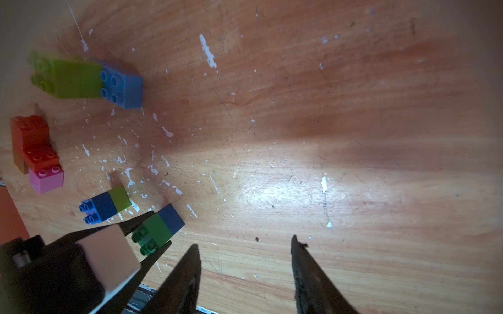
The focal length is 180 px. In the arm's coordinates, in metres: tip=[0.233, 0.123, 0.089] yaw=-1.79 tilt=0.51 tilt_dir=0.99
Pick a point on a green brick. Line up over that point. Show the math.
Green brick: at (67, 76)
Where the gripper would land: (286, 189)
Error right in the picture ≈ -0.203 m
Error up in the picture ≈ 0.093 m
Picture right, in the arm's axes = (cos(yaw), sin(yaw)) = (cos(-1.79), sin(-1.79)) = (-0.217, -0.976)
Picture up, in the arm's axes = (-sin(yaw), cos(yaw)) = (0.976, -0.217)
Move = error right · picture right + error up · picture up = -0.203 · (-0.217, -0.976) + 0.093 · (0.976, -0.217) = (0.135, 0.178) m
Target = tip + move = (0.233, 0.123) + (0.135, 0.178) = (0.368, 0.301) m
Distance to move = √(0.135² + 0.178²) = 0.223 m
Already lined up (within 0.02 m)? 0.223 ≥ 0.02, so no
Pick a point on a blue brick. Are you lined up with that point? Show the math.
Blue brick: at (168, 214)
Where the gripper would land: (286, 189)
Error right in the picture ≈ -0.154 m
Error up in the picture ≈ -0.066 m
Picture right, in the arm's axes = (cos(yaw), sin(yaw)) = (cos(-1.79), sin(-1.79)) = (-0.217, -0.976)
Picture up, in the arm's axes = (-sin(yaw), cos(yaw)) = (0.976, -0.217)
Move = error right · picture right + error up · picture up = -0.154 · (-0.217, -0.976) + (-0.066) · (0.976, -0.217) = (-0.031, 0.165) m
Target = tip + move = (0.233, 0.123) + (-0.031, 0.165) = (0.202, 0.288) m
Distance to move = √((-0.031)² + 0.165²) = 0.168 m
Lined up (within 0.02 m)? 0.168 ≥ 0.02, so no
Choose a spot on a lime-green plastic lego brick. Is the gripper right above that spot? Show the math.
Lime-green plastic lego brick: at (118, 193)
Where the gripper would land: (286, 189)
Error right in the picture ≈ -0.255 m
Error up in the picture ≈ -0.059 m
Picture right, in the arm's axes = (cos(yaw), sin(yaw)) = (cos(-1.79), sin(-1.79)) = (-0.217, -0.976)
Picture up, in the arm's axes = (-sin(yaw), cos(yaw)) = (0.976, -0.217)
Move = error right · picture right + error up · picture up = -0.255 · (-0.217, -0.976) + (-0.059) · (0.976, -0.217) = (-0.002, 0.262) m
Target = tip + move = (0.233, 0.123) + (-0.002, 0.262) = (0.231, 0.385) m
Distance to move = √((-0.002)² + 0.262²) = 0.262 m
Lined up (within 0.02 m)? 0.262 ≥ 0.02, so no
